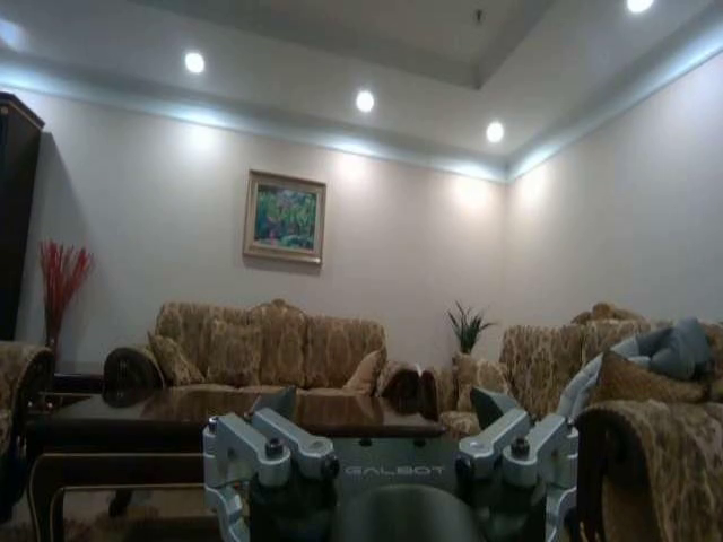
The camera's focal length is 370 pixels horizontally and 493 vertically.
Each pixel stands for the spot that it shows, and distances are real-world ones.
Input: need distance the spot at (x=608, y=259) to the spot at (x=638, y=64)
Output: 113.3 centimeters
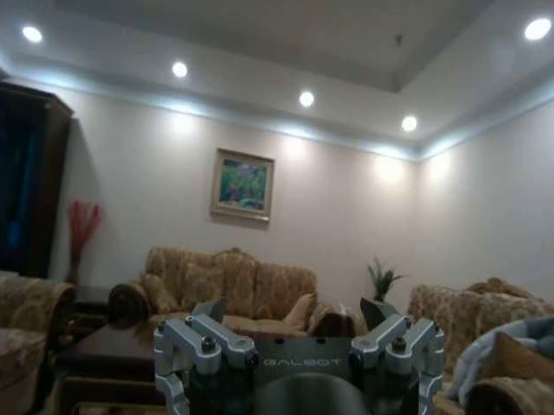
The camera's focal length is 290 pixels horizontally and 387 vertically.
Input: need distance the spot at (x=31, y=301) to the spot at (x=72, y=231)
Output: 133.4 centimeters
